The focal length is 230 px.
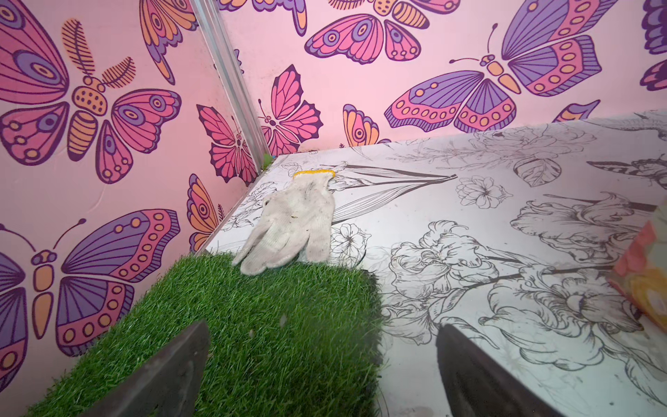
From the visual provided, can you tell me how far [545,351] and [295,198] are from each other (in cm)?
30.2

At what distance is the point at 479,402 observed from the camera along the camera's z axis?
72 millimetres

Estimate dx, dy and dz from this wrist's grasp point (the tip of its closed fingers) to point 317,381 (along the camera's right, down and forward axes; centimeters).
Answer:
(-0.4, 6.8, 7.2)

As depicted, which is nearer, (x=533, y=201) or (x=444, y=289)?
(x=444, y=289)

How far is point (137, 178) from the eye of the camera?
0.32 m

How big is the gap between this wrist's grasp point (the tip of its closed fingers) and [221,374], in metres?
0.14

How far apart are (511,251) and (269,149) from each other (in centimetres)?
47.9

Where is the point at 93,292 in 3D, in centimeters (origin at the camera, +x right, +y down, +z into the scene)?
(-26.7, 9.7, 27.3)

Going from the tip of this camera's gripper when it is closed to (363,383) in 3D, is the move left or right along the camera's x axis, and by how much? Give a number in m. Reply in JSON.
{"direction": "right", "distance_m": 0.028}

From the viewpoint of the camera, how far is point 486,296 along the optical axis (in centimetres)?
19.3

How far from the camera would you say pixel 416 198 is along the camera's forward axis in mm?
313

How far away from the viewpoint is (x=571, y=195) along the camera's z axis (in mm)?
254

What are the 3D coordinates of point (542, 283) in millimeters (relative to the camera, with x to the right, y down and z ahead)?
(180, 61, 191)

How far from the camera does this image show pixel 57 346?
244 millimetres

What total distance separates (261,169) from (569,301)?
1.715ft

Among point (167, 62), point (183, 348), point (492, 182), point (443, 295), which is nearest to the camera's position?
point (183, 348)

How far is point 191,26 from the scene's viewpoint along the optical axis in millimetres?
402

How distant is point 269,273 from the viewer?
25.7 cm

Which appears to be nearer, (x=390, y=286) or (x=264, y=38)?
(x=390, y=286)

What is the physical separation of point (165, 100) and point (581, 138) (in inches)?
23.84

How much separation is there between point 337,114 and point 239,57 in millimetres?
214

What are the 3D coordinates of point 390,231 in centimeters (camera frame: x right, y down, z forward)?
(8.1, 3.0, 27.7)

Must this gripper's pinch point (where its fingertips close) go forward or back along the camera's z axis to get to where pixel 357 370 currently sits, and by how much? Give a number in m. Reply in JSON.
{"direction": "forward", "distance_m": 0.069}

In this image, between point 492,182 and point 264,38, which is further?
point 264,38

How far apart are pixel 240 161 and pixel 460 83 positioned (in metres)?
0.44

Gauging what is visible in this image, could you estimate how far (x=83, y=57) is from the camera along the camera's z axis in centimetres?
26.5

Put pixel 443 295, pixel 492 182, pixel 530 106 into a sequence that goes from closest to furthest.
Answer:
pixel 443 295 → pixel 492 182 → pixel 530 106
